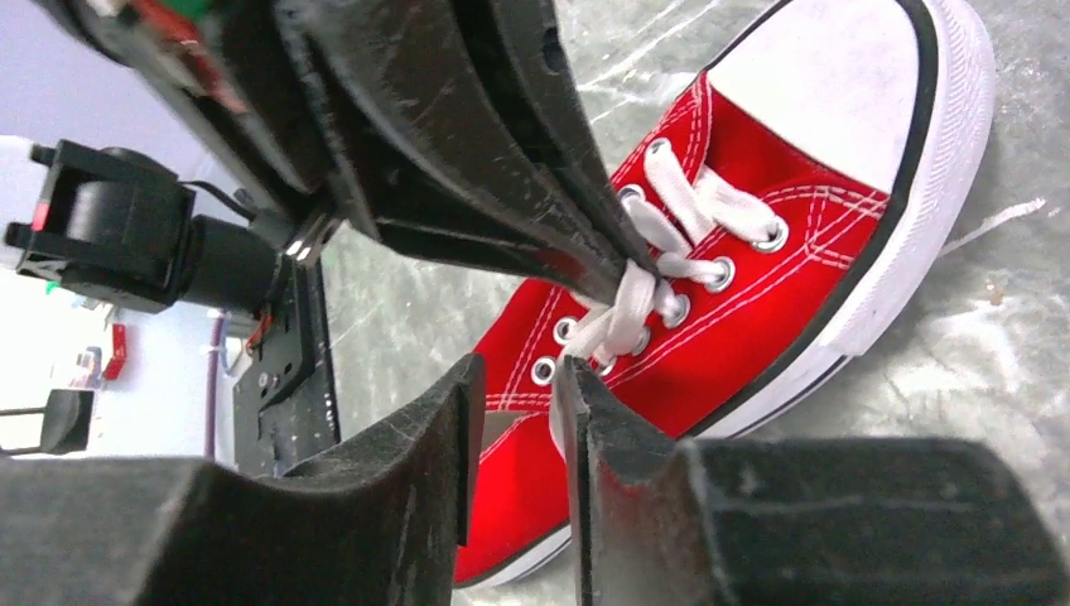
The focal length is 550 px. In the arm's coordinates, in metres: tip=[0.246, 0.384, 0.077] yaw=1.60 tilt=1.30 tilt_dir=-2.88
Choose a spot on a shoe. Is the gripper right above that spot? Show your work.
Shoe: at (793, 182)
Where the gripper would land: (647, 400)
Error right in the image: about 0.070 m
Error up in the image: about 0.042 m
Image right, in the arm's axes = (cos(yaw), sin(yaw)) = (cos(1.60), sin(1.60)) = (-0.029, 1.000)
Image up, in the arm's axes = (-sin(yaw), cos(yaw)) = (-1.000, -0.029)
Move = error right * image right + error up * image up = 0.070 * (-0.029, 1.000) + 0.042 * (-1.000, -0.029) = (-0.044, 0.069) m
Goal = tip + move = (0.246, 0.384) + (-0.044, 0.069) = (0.202, 0.453) m
Length of the move = sqrt((-0.044)^2 + 0.069^2) = 0.082 m
Lined up (within 0.02 m)? 0.082 >= 0.02, so no
